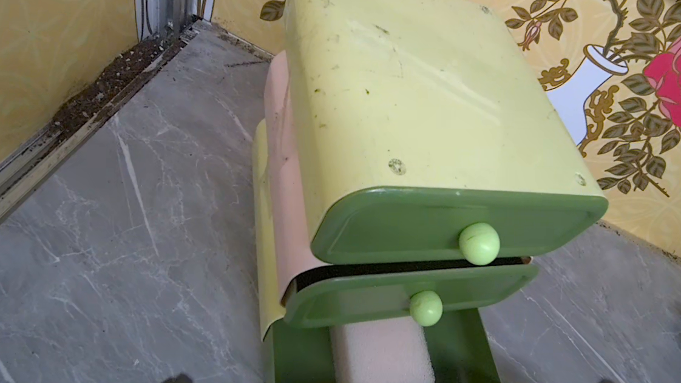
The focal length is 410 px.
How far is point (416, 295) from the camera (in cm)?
28.8
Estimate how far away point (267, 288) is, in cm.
31.4
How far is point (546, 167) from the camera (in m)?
0.256
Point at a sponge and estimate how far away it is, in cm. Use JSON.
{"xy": [384, 371], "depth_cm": 30.9}
